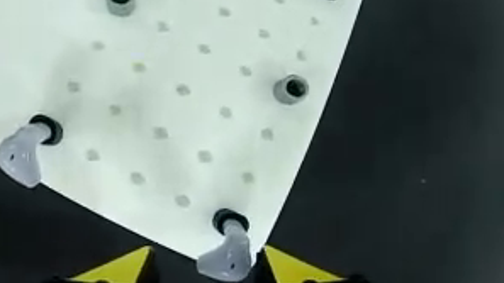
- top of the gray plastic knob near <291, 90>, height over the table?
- 16 mm.
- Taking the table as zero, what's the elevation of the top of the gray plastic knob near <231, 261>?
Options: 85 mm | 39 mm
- 39 mm
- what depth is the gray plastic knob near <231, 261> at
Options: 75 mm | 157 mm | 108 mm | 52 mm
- 108 mm
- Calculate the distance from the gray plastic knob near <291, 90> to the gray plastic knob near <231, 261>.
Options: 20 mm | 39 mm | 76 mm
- 76 mm
